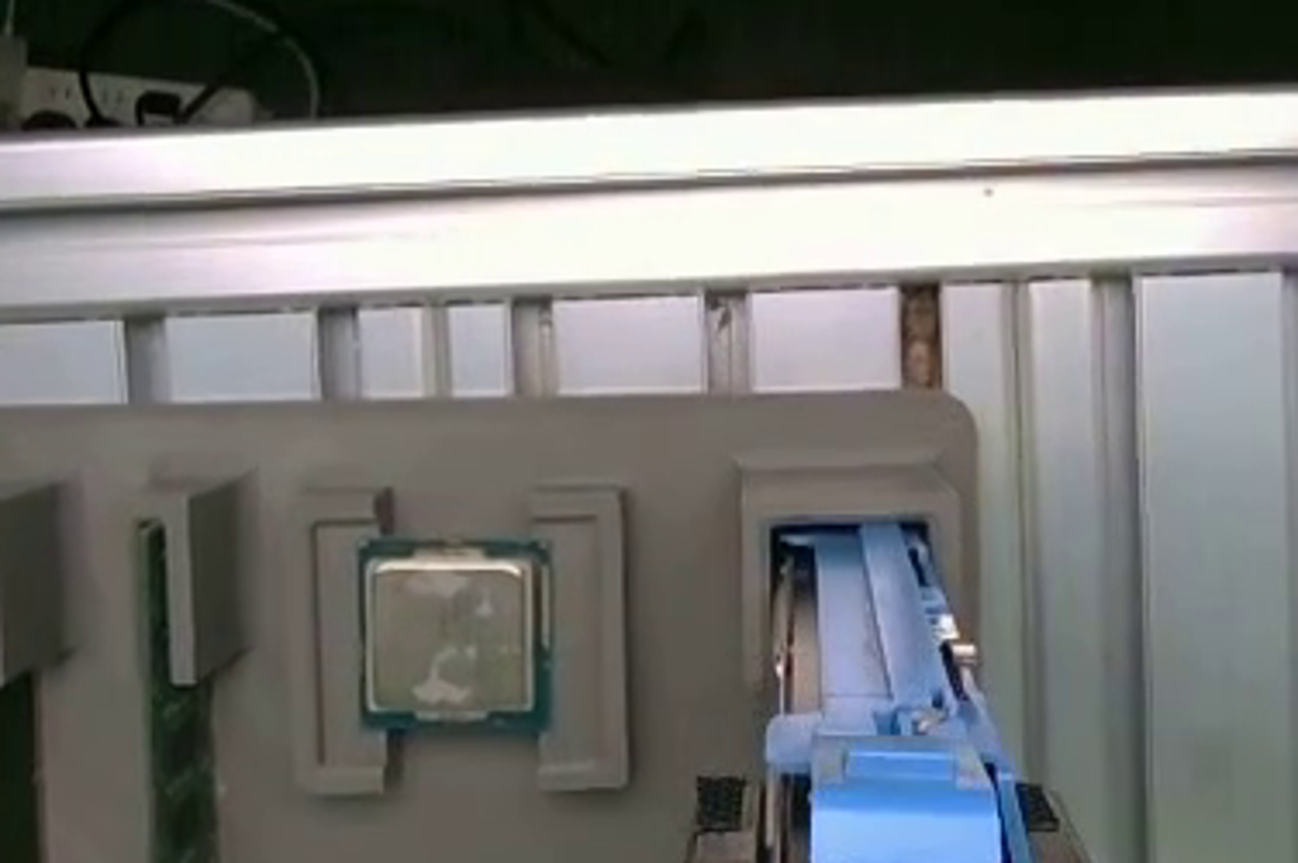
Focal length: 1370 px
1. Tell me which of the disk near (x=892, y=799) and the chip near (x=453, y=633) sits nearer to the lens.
Going with the disk.
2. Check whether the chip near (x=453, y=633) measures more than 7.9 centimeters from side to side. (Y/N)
N
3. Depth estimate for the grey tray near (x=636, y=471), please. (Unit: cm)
It's roughly 27.3 centimeters from the lens.
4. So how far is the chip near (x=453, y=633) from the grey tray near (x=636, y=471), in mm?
~47 millimeters
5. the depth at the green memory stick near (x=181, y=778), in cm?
25.9 centimeters from the camera.
